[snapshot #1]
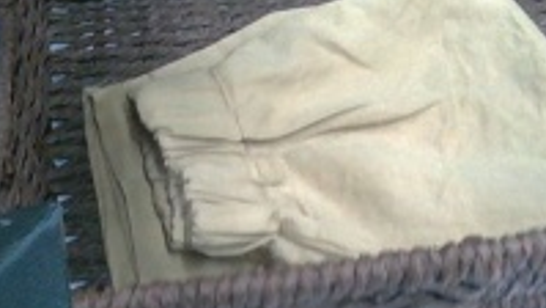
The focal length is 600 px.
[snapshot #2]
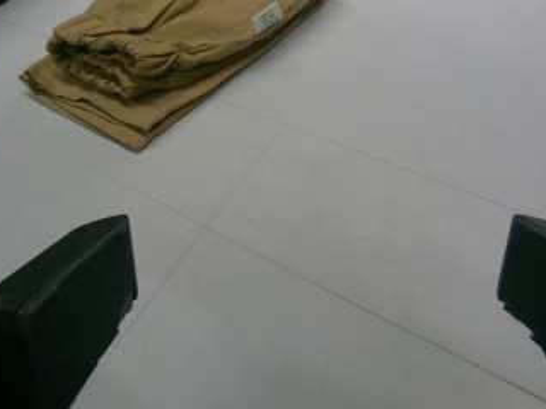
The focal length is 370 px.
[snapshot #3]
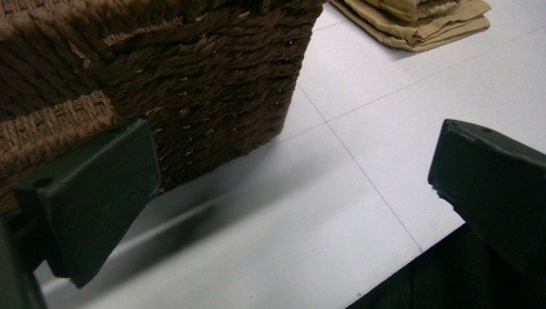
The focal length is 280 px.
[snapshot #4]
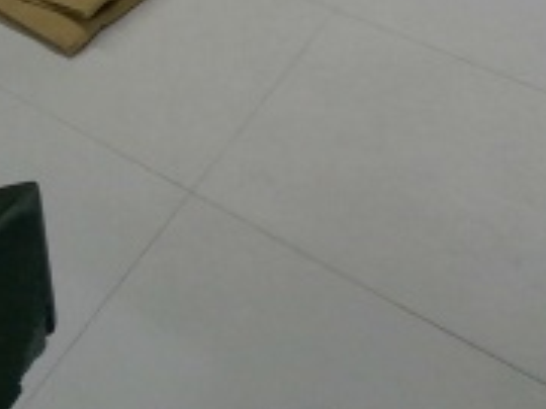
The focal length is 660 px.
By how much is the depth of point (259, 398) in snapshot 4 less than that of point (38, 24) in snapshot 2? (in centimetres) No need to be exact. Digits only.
17
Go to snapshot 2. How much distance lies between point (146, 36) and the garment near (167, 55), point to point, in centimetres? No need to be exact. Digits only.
4
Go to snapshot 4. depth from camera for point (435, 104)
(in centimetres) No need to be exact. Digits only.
23
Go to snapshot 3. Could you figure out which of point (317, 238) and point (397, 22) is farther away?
point (397, 22)
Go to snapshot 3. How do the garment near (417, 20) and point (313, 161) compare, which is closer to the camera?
point (313, 161)
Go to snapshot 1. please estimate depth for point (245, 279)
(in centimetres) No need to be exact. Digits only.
13
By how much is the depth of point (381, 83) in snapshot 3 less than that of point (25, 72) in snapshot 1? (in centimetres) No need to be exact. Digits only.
4
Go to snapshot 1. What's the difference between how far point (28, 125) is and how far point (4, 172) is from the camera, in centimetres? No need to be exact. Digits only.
4
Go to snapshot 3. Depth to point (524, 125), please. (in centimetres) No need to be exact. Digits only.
23
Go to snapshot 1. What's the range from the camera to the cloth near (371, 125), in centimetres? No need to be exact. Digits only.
28
